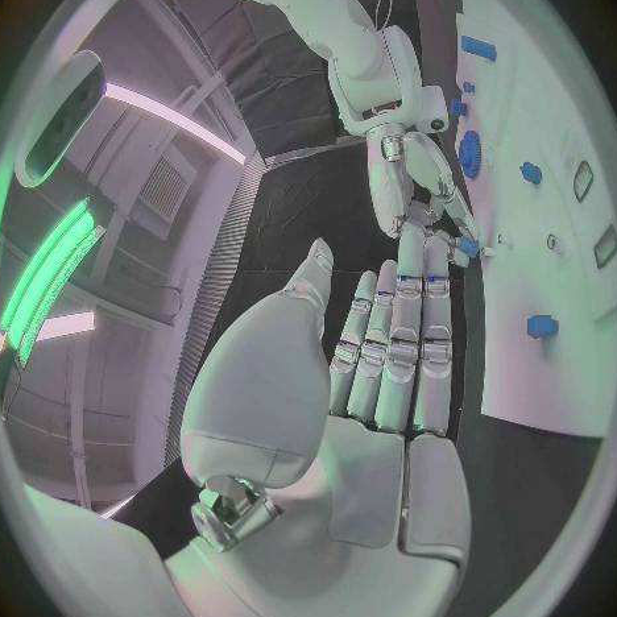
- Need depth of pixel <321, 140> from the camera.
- Around 1.02m.
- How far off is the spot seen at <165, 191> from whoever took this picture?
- Around 1.51m.
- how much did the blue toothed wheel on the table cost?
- can't tell from the photo
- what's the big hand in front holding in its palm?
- nothing, its palm looks empty.
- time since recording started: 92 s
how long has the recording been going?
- 92 seconds
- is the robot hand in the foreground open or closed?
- open, fingers stretched out
